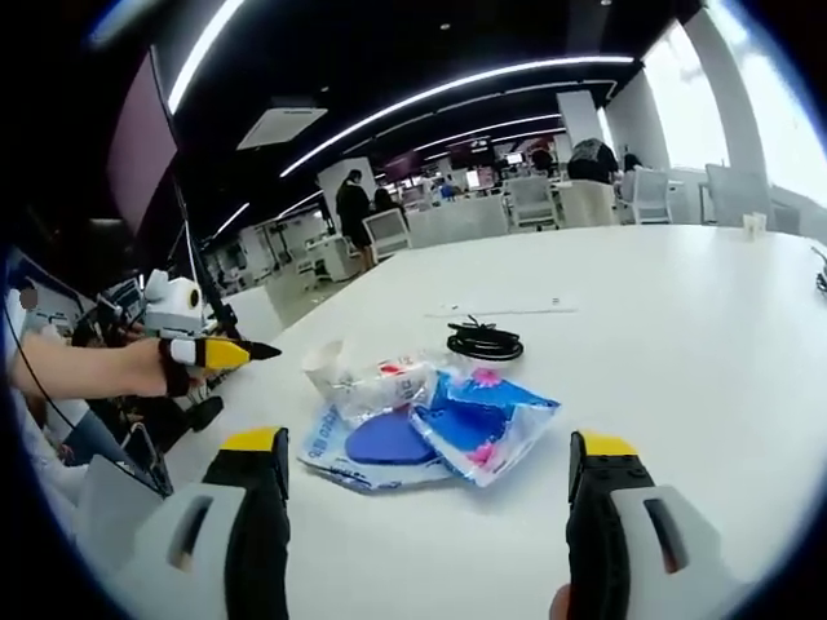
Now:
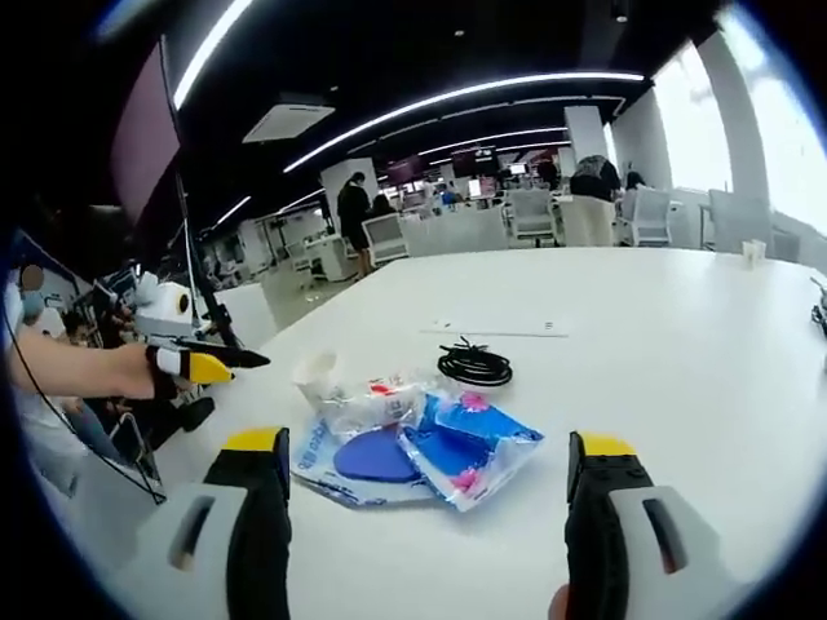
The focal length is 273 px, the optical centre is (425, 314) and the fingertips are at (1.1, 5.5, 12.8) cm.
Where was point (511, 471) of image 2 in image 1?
[530, 442]
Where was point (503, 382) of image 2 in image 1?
[514, 357]
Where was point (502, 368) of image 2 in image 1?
[512, 344]
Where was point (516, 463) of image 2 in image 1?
[534, 433]
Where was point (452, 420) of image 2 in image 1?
[466, 394]
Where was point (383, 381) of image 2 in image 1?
[392, 362]
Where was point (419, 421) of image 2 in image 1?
[431, 400]
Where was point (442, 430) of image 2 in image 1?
[456, 406]
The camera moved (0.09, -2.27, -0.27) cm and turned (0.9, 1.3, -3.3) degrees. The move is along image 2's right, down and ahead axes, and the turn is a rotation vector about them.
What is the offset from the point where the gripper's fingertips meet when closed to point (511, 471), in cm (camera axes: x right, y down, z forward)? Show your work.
Match in image 1: (530, 442)
Lens distortion: too large to triangulate
Depth by eye ≈ 19.0 cm
Right of the camera ≈ 7.1 cm
Down from the camera ≈ 13.0 cm
Offset = (right, down, depth) - fingertips = (7.1, 13.0, 19.0) - (1.1, 5.5, 12.8) = (6.0, 7.5, 6.2) cm
Between the fingers? no
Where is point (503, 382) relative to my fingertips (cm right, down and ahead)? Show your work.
Match in image 1: (514, 357)
Lens distortion: too large to triangulate
Depth by eye ≈ 32.9 cm
Right of the camera ≈ 9.8 cm
Down from the camera ≈ 8.7 cm
Offset = (right, down, depth) - fingertips = (9.8, 8.7, 32.9) - (1.1, 5.5, 12.8) = (8.7, 3.2, 20.1) cm
Between the fingers? no
